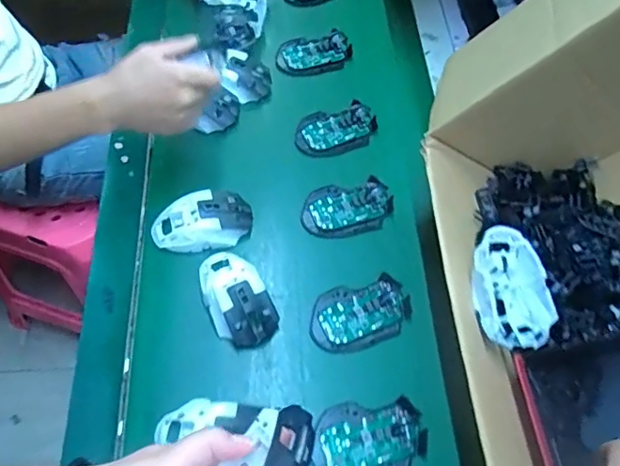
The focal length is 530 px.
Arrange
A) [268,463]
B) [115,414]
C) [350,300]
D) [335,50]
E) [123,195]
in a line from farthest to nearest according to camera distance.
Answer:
[335,50] > [123,195] > [350,300] > [115,414] > [268,463]

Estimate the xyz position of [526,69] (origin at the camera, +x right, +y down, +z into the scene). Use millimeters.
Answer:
(207, -157, 507)

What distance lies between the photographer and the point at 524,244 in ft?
1.696

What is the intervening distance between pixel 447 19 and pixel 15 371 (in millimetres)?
1232

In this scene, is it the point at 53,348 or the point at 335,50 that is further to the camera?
the point at 53,348

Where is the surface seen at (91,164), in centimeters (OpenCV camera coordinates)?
(-35.2, -11.0, 85.3)

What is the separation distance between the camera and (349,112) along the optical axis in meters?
0.734

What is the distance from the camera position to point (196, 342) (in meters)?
0.573

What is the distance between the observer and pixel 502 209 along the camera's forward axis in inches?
23.49

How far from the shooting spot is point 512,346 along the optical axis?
1.560ft

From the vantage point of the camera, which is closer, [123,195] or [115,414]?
[115,414]

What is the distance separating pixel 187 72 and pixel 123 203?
20.8 centimetres

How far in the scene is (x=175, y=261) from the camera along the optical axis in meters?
0.620

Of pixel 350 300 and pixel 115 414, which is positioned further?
pixel 350 300

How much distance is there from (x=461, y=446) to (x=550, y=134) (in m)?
0.367

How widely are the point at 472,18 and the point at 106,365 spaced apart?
2.493ft

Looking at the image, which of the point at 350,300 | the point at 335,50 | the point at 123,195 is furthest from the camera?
the point at 335,50

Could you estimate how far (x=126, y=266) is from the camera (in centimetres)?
61.5

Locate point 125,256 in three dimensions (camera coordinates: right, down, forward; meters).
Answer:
(-0.217, 0.027, 0.623)

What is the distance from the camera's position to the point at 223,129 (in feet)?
2.349

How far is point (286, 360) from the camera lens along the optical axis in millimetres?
571

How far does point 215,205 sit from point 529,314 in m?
0.357

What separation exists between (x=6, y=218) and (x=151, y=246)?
1.573ft
